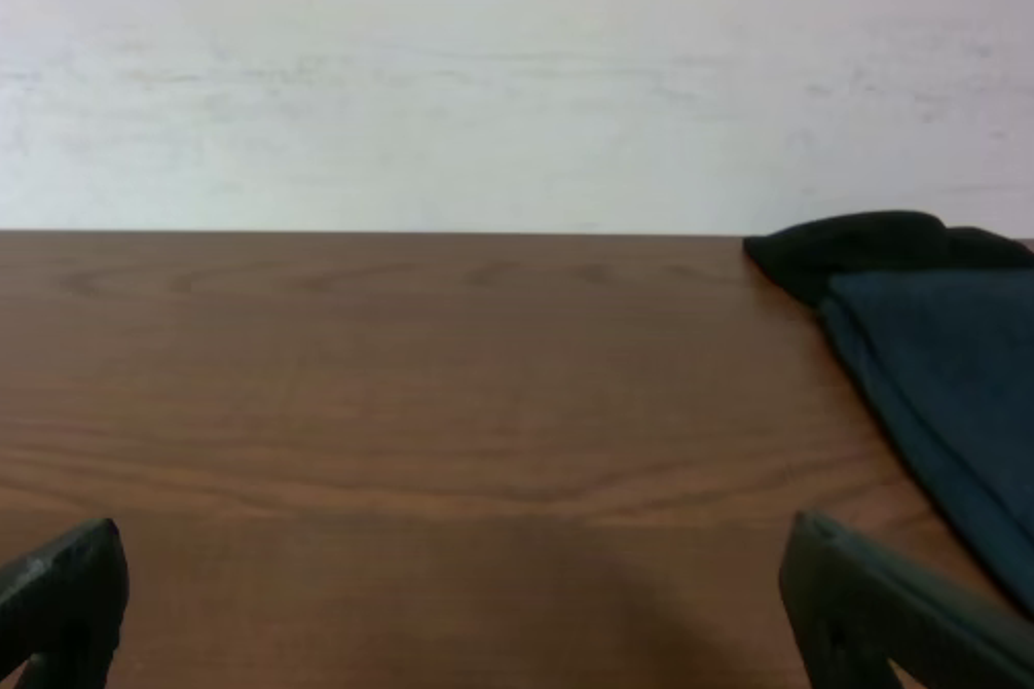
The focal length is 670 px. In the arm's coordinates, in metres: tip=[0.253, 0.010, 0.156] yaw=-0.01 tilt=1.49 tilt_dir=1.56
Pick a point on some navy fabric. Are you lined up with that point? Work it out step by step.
Navy fabric: at (973, 350)
Spot straight below the gripper: below the picture
Gap right in the picture: about 0.304 m
Gap up in the picture: about 0.271 m
Picture right, in the arm's axes = (cos(yaw), sin(yaw)) = (cos(-0.01), sin(-0.01)) = (1.000, -0.010)
Picture up, in the arm's axes = (-sin(yaw), cos(yaw)) = (0.010, 1.000)
Move = gap right * picture right + gap up * picture up = 0.304 * (1.000, -0.010) + 0.271 * (0.010, 1.000) = (0.307, 0.268) m
Goal = tip + move = (0.253, 0.010) + (0.307, 0.268) = (0.560, 0.278) m
Length of the move = sqrt(0.307^2 + 0.268^2) = 0.408 m
Lined up (within 0.02 m)? 0.408 >= 0.02, so no
